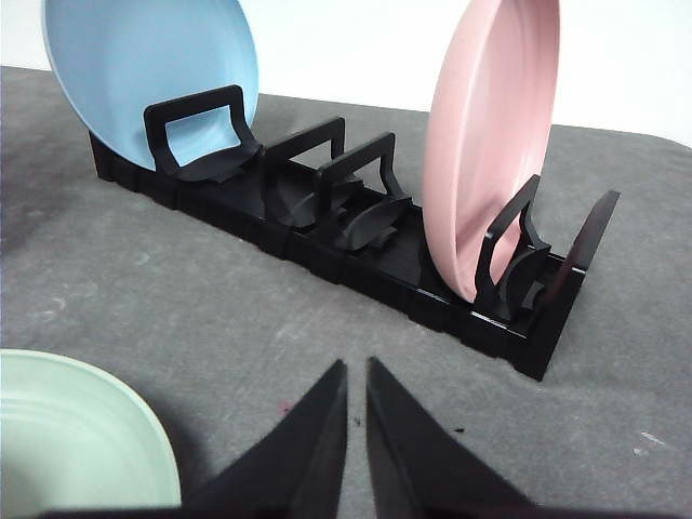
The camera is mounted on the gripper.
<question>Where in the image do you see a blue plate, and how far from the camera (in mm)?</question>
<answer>[146, 76], 415 mm</answer>
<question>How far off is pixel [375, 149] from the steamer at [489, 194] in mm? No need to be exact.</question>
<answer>Not found.</answer>
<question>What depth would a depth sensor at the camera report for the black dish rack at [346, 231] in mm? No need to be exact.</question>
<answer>~345 mm.</answer>
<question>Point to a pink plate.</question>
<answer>[492, 146]</answer>
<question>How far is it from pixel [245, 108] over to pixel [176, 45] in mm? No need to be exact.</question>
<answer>~78 mm.</answer>
